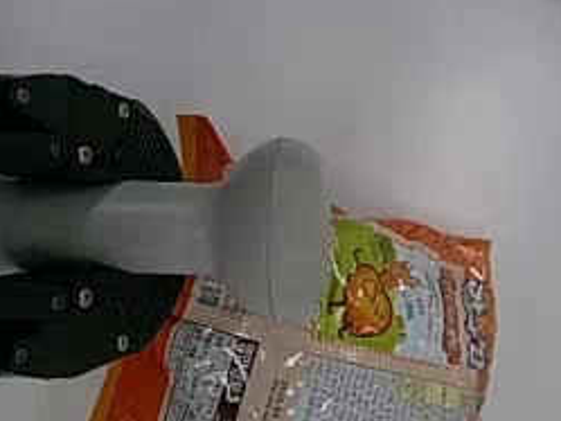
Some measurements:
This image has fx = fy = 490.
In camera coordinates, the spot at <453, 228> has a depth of 36 cm.
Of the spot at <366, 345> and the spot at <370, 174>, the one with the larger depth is the spot at <370, 174>.
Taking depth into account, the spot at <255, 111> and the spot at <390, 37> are 13 cm apart.
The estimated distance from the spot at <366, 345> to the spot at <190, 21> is 22 cm.
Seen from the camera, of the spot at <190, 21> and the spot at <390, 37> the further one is the spot at <390, 37>.
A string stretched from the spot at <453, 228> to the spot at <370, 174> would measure 8 cm.
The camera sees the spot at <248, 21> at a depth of 33 cm.
